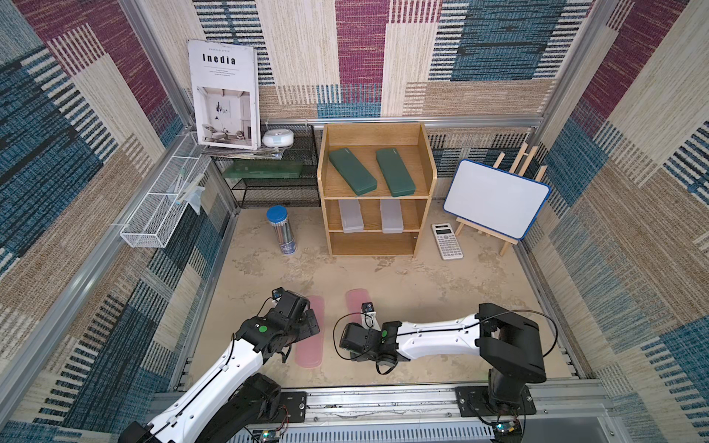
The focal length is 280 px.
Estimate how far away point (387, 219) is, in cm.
92.5
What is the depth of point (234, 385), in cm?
49.5
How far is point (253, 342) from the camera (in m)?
0.536
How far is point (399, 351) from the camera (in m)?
0.568
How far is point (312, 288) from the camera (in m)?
0.983
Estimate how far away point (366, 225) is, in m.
0.919
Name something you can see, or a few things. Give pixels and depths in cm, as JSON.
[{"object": "white pencil case", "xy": [351, 216], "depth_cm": 93.3}, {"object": "white calculator", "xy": [447, 242], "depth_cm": 107.6}, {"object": "wooden three-tier shelf", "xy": [371, 181], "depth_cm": 81.6}]
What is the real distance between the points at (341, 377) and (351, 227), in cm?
44.6
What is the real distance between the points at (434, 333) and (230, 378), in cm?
37.2
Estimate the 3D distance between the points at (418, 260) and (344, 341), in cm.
49.1
